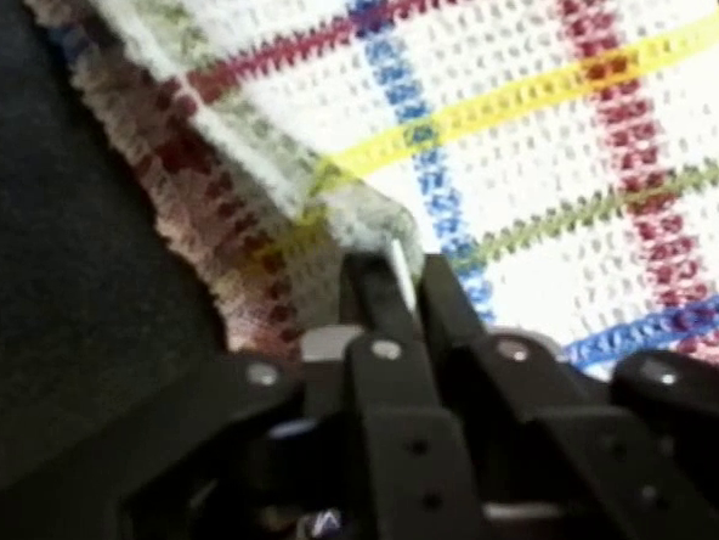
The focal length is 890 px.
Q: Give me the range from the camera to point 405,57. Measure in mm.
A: 185 mm
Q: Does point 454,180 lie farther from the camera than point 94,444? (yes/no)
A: yes
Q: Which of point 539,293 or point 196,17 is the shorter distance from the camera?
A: point 196,17
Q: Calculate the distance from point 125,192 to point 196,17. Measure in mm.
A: 37 mm
